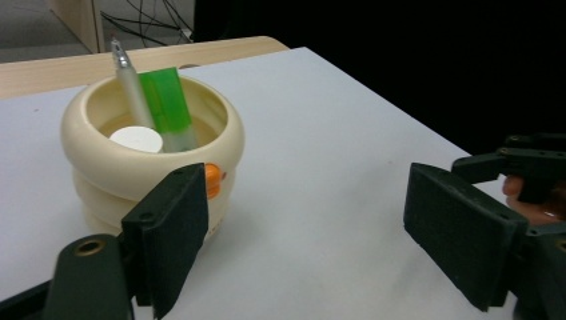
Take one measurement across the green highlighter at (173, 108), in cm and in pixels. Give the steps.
Physical span ~ 2.3 cm
Edge pixels: (152, 115), (186, 105)
Span in the image = sqrt((186 - 152)**2 + (115 - 105)**2) = 35 px
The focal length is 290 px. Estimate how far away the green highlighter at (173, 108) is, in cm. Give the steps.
Distance from the camera = focal length * physical span / span in the image = 290 * 2.3 / 35 = 19.1 cm
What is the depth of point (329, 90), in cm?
48.2
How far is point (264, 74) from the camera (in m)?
0.456
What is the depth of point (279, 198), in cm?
28.2
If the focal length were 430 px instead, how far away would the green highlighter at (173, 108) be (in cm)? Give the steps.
Distance from the camera = focal length * physical span / span in the image = 430 * 2.3 / 35 = 28.3 cm
